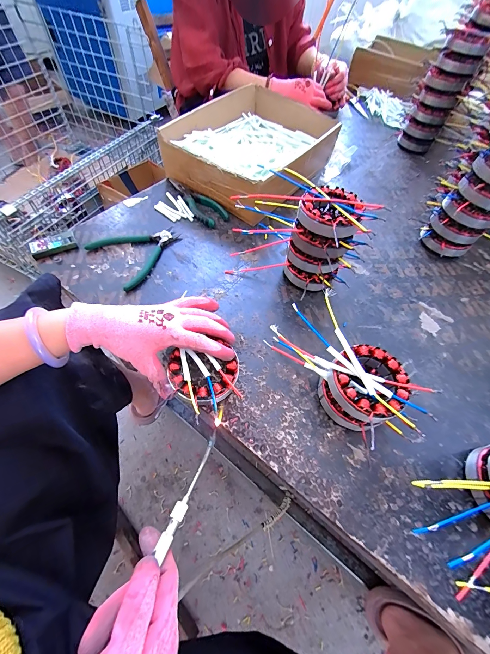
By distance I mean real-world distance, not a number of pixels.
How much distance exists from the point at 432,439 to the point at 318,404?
14.4 cm

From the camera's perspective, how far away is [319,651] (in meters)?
0.609

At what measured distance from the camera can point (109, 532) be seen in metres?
0.389

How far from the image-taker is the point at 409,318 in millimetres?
444

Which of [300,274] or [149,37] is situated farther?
[149,37]

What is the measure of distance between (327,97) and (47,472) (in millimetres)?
1038

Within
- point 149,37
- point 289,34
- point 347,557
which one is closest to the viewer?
point 347,557

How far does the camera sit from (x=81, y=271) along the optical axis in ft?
1.435

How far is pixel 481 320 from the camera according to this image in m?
0.454

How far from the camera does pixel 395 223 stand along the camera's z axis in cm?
57.4

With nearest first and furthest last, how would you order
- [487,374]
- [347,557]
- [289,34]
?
1. [487,374]
2. [347,557]
3. [289,34]

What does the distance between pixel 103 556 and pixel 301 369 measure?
372 millimetres

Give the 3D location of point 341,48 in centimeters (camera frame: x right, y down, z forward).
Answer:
(34.9, -101.3, 100.5)

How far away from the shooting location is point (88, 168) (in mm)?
952

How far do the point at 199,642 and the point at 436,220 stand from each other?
764 millimetres

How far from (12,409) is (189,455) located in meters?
0.592

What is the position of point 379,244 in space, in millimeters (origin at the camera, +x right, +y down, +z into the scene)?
(261, -159, 535)

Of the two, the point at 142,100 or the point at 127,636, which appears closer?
the point at 127,636

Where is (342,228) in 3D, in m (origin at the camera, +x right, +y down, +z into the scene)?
(0.124, -0.125, 0.352)

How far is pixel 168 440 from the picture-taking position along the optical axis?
83.3cm

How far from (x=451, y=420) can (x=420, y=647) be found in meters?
0.426

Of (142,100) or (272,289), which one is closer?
(272,289)

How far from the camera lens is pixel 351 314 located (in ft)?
1.439
